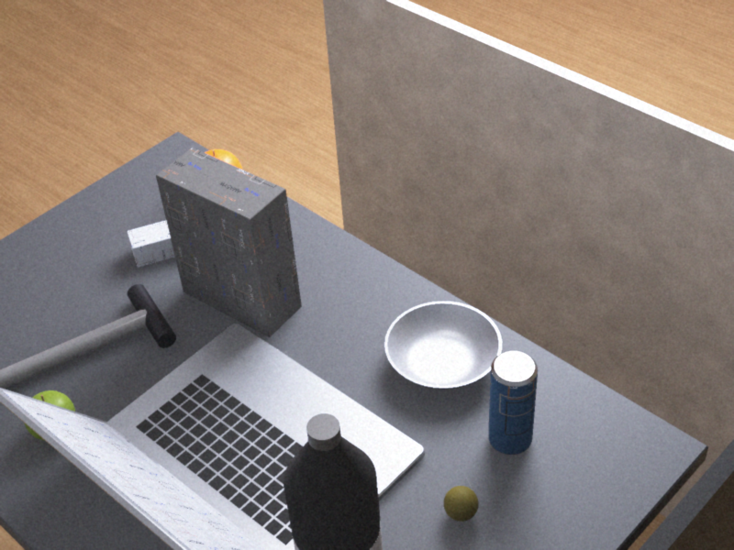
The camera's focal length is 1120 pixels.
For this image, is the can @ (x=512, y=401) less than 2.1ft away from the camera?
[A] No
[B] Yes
A
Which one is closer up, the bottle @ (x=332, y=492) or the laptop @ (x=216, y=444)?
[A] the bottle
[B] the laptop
A
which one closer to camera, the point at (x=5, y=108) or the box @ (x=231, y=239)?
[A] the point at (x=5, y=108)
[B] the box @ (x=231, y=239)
B
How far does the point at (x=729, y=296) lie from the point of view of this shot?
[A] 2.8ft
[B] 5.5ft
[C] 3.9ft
B
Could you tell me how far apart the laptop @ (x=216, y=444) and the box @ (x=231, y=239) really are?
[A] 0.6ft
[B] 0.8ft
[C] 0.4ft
B
